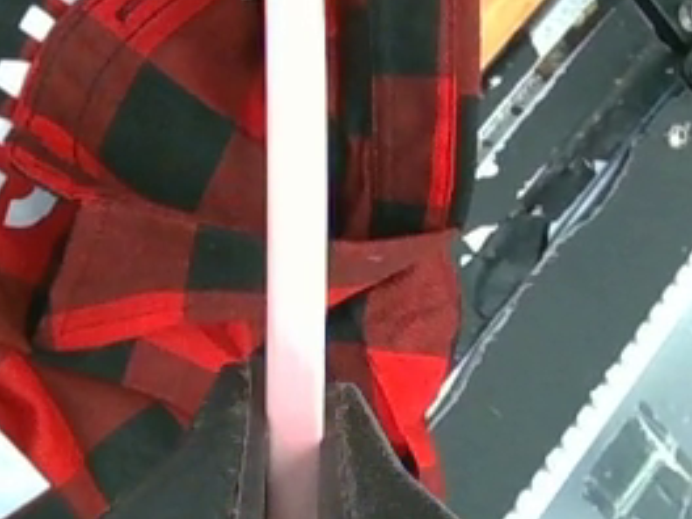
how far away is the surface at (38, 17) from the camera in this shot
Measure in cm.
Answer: roughly 29.0 cm
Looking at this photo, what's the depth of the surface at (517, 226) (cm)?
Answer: roughly 40.6 cm
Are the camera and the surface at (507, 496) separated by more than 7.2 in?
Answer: yes
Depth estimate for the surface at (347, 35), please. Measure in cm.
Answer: roughly 30.3 cm
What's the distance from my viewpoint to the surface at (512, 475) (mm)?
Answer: roughly 397 mm
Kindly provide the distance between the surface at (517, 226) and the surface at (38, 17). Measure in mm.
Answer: roughly 202 mm
